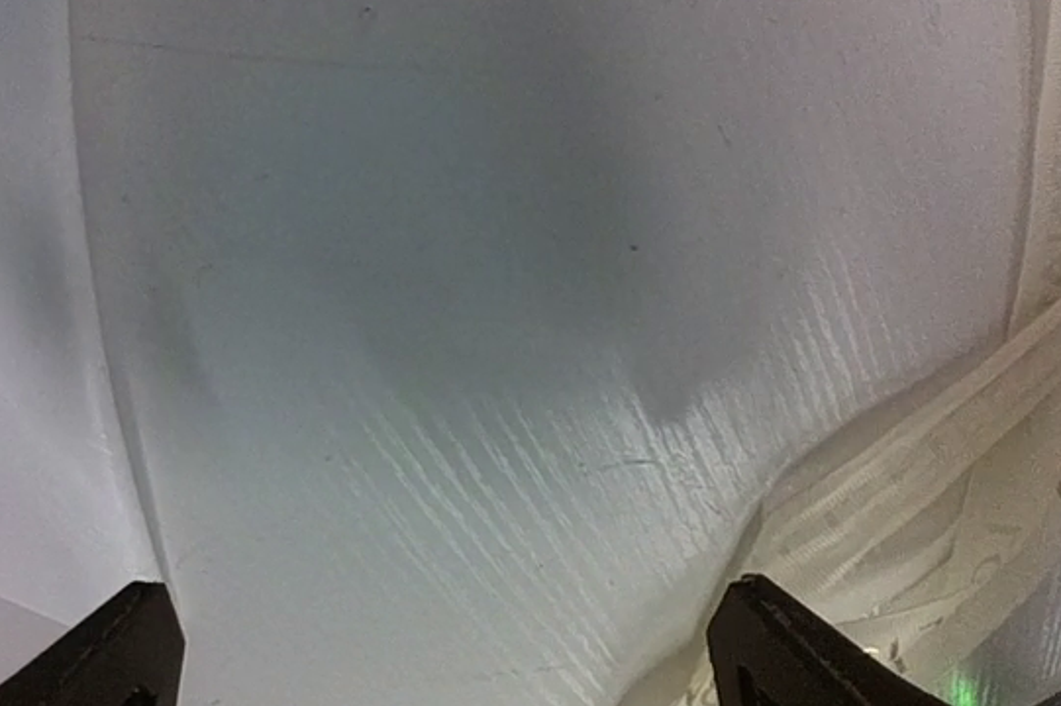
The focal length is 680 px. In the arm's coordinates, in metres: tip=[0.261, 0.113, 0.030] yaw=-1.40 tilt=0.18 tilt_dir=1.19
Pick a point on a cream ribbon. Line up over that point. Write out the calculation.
Cream ribbon: pixel (930, 491)
Spot straight below the gripper: (484, 483)
Error right in the picture ≈ 0.095 m
Error up in the picture ≈ 0.001 m
Picture right, in the arm's axes = (cos(yaw), sin(yaw)) = (cos(-1.40), sin(-1.40)) = (0.170, -0.985)
Picture up, in the arm's axes = (-sin(yaw), cos(yaw)) = (0.985, 0.170)
Move = error right × picture right + error up × picture up = 0.095 × (0.170, -0.985) + 0.001 × (0.985, 0.170) = (0.017, -0.093) m
New position = tip + move = (0.261, 0.113) + (0.017, -0.093) = (0.278, 0.020) m
Distance to move = √(0.017² + (-0.093)²) = 0.095 m
Lined up before moving (within 0.02 m)? 0.095 ≥ 0.02, so no
